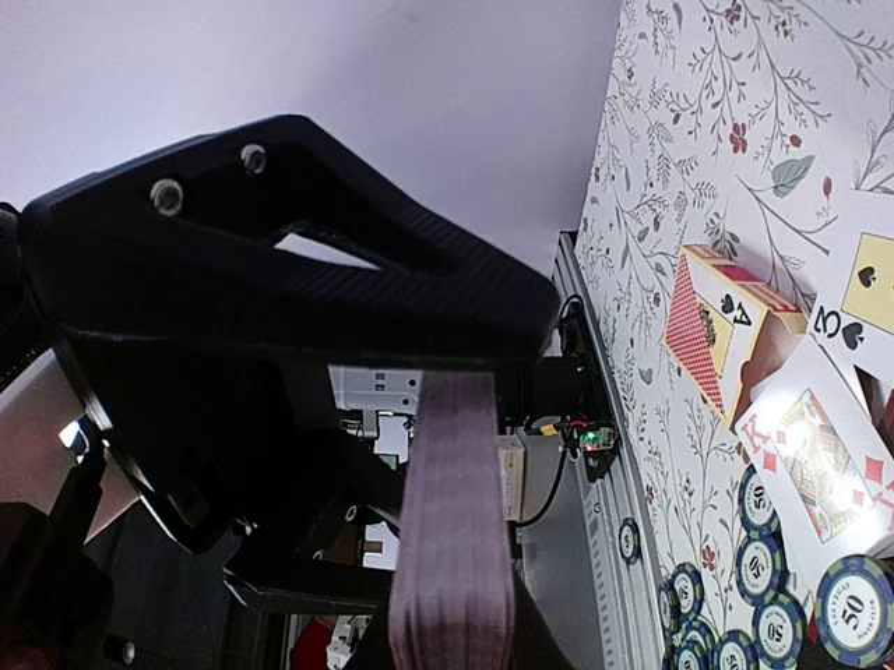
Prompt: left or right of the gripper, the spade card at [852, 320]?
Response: Right.

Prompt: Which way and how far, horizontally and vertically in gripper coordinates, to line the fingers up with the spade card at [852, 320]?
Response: Right: 14.6 cm, up: 3.5 cm.

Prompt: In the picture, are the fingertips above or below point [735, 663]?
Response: Above.

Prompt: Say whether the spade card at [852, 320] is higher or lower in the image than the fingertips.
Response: Higher.

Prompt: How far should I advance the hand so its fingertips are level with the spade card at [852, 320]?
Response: Roughly 5.7 cm.

